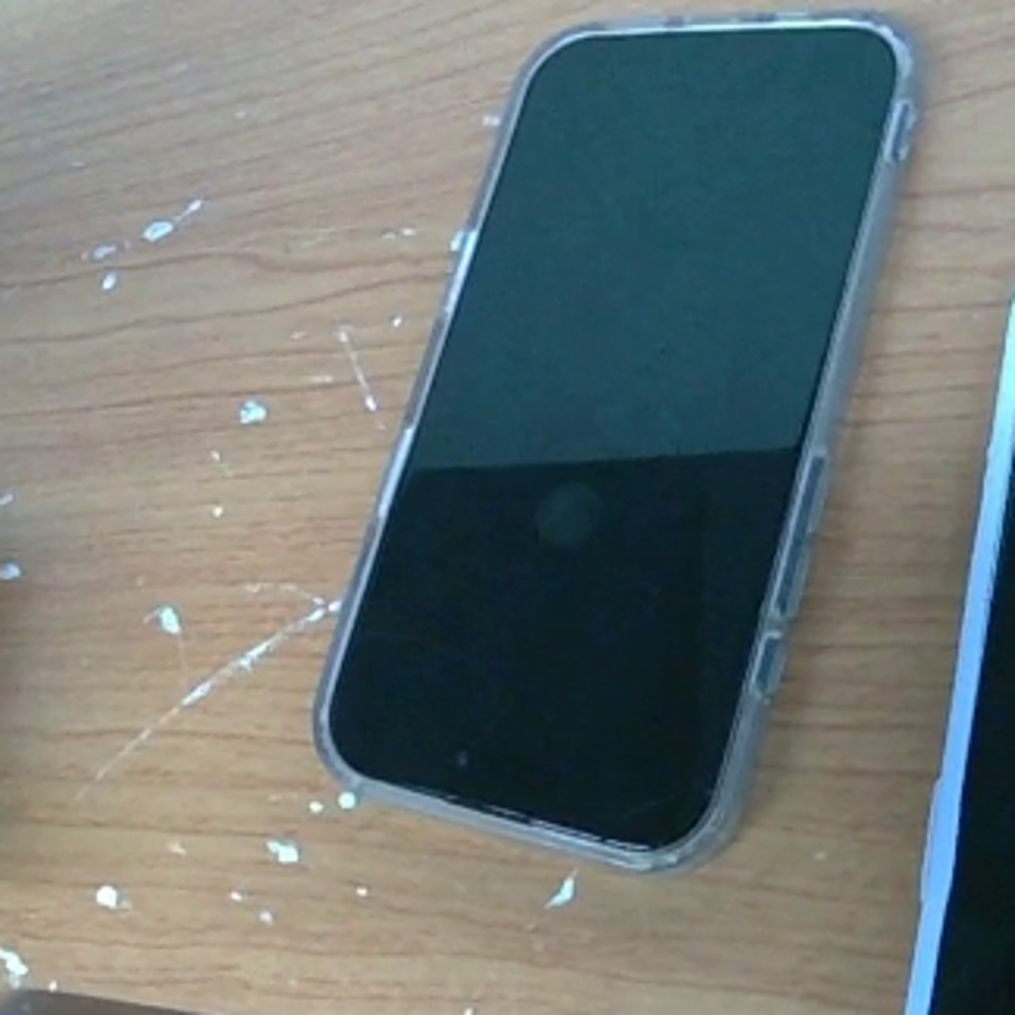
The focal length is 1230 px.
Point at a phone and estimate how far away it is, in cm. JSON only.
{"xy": [559, 646], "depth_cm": 20.0}
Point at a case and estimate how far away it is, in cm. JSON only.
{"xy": [816, 458], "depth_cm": 19.1}
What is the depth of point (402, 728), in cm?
20.7
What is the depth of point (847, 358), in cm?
19.7
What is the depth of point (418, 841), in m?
0.213
